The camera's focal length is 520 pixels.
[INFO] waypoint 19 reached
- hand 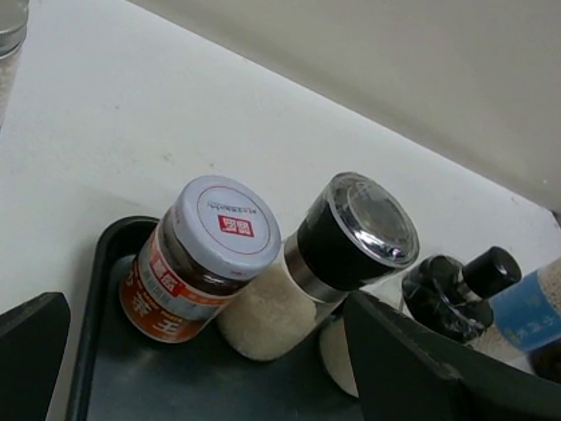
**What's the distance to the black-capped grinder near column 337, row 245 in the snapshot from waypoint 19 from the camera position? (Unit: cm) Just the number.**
27.4

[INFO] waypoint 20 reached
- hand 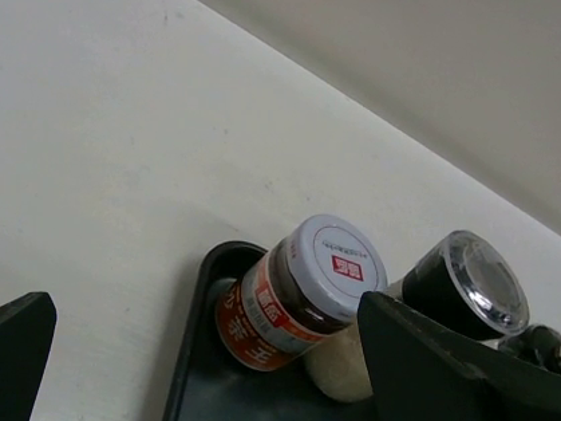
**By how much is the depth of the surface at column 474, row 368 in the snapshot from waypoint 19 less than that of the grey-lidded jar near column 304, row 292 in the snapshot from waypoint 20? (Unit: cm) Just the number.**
18.0

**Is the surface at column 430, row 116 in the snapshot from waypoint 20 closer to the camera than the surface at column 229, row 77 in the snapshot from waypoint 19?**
no

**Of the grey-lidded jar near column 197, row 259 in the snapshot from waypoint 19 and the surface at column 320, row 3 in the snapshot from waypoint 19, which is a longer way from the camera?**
surface at column 320, row 3 in the snapshot from waypoint 19

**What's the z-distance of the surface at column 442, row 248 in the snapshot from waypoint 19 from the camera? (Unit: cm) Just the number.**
60.0

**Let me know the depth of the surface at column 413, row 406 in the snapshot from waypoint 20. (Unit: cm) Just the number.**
10.8

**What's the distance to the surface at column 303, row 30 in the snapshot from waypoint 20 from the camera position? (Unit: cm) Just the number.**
60.1

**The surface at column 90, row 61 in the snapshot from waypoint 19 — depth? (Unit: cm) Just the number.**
44.2

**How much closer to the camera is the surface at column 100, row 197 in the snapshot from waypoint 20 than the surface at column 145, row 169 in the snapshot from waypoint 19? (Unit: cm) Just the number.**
6.9

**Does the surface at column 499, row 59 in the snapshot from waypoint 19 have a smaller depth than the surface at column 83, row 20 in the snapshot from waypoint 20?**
no

